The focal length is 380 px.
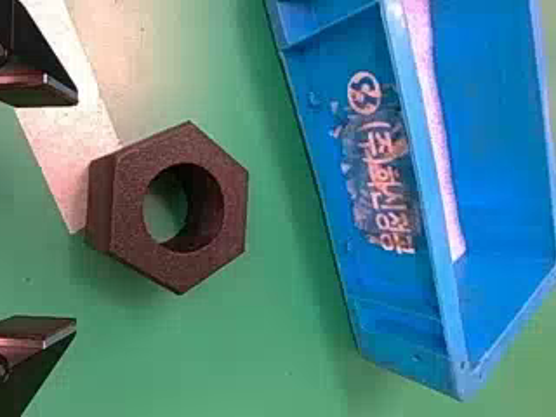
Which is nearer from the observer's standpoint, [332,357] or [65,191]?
[65,191]

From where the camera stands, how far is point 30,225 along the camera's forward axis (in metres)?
0.199

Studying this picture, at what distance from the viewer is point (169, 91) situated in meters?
0.249

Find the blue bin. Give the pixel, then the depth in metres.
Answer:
[327, 174], 0.323 metres

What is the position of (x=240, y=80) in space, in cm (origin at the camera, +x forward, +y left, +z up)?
(28.2, 2.9, 9.6)

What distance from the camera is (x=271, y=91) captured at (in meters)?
0.300

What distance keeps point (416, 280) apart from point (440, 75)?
0.246m

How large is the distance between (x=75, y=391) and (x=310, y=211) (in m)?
0.218

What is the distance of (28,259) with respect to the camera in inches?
7.82

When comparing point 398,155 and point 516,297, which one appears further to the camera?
point 516,297

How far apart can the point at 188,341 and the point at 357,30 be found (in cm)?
24.6

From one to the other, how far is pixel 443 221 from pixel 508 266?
0.730 ft

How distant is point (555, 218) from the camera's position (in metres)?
0.408

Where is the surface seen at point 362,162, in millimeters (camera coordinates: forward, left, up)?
(305, -66, 36)

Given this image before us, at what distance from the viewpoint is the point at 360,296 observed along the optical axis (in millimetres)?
345

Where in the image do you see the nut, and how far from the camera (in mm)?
[127,209], 185 mm

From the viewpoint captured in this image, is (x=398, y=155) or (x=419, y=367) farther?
(x=419, y=367)

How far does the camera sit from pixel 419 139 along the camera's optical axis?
0.818 ft

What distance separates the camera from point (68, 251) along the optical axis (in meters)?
0.212
